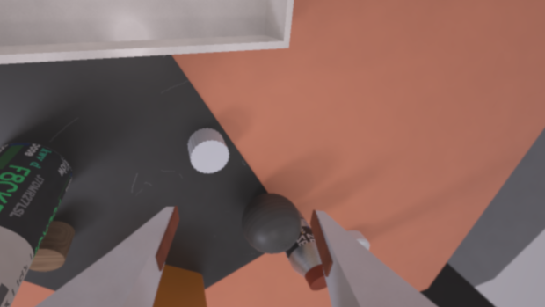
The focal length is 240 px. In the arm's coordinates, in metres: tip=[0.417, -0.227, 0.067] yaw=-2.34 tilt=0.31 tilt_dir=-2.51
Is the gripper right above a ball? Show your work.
Ball: pixel (270, 223)
Where the gripper would land: (207, 123)
Offset right in the image ~ 0.048 m
Offset up in the image ~ -0.090 m
Image right, in the arm's axes = (cos(yaw), sin(yaw)) = (cos(-2.34), sin(-2.34)) = (-0.696, -0.718)
Image up, in the arm's axes = (-sin(yaw), cos(yaw)) = (0.718, -0.696)
Move = offset right * image right + offset up * image up = 0.048 * (-0.696, -0.718) + (-0.090) * (0.718, -0.696) = (-0.098, 0.028) m
Target = tip + move = (0.417, -0.227) + (-0.098, 0.028) = (0.319, -0.199) m
Length of the move = sqrt((-0.098)**2 + 0.028**2) = 0.102 m
Lined up (within 0.02 m)? 0.102 >= 0.02, so no
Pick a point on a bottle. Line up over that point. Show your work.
Bottle: pixel (307, 257)
Where the gripper would land: (207, 123)
Offset right in the image ~ 0.090 m
Offset up in the image ~ -0.142 m
Image right, in the arm's axes = (cos(yaw), sin(yaw)) = (cos(-2.34), sin(-2.34)) = (-0.696, -0.718)
Image up, in the arm's axes = (-sin(yaw), cos(yaw)) = (0.718, -0.696)
Move = offset right * image right + offset up * image up = 0.090 * (-0.696, -0.718) + (-0.142) * (0.718, -0.696) = (-0.165, 0.034) m
Target = tip + move = (0.417, -0.227) + (-0.165, 0.034) = (0.252, -0.193) m
Length of the move = sqrt((-0.165)**2 + 0.034**2) = 0.168 m
Lined up before the move (within 0.02 m)? 0.168 >= 0.02, so no
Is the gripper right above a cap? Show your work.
Cap: pixel (207, 150)
Where the gripper would land: (207, 123)
Offset right in the image ~ -0.006 m
Offset up in the image ~ -0.014 m
Image right, in the arm's axes = (cos(yaw), sin(yaw)) = (cos(-2.34), sin(-2.34)) = (-0.696, -0.718)
Image up, in the arm's axes = (-sin(yaw), cos(yaw)) = (0.718, -0.696)
Move = offset right * image right + offset up * image up = -0.006 * (-0.696, -0.718) + (-0.014) * (0.718, -0.696) = (-0.006, 0.014) m
Target = tip + move = (0.417, -0.227) + (-0.006, 0.014) = (0.411, -0.213) m
Length of the move = sqrt((-0.006)**2 + 0.014**2) = 0.015 m
Lined up (within 0.02 m)? 0.015 < 0.02, so yes
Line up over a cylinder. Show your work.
Cylinder: pixel (54, 247)
Where the gripper would land: (207, 123)
Offset right in the image ~ -0.149 m
Offset up in the image ~ -0.088 m
Image right, in the arm's axes = (cos(yaw), sin(yaw)) = (cos(-2.34), sin(-2.34)) = (-0.696, -0.718)
Image up, in the arm's axes = (-sin(yaw), cos(yaw)) = (0.718, -0.696)
Move = offset right * image right + offset up * image up = -0.149 * (-0.696, -0.718) + (-0.088) * (0.718, -0.696) = (0.041, 0.168) m
Target = tip + move = (0.417, -0.227) + (0.041, 0.168) = (0.458, -0.059) m
Length of the move = sqrt(0.041**2 + 0.168**2) = 0.173 m
Lined up before the move (within 0.02 m)? 0.173 >= 0.02, so no
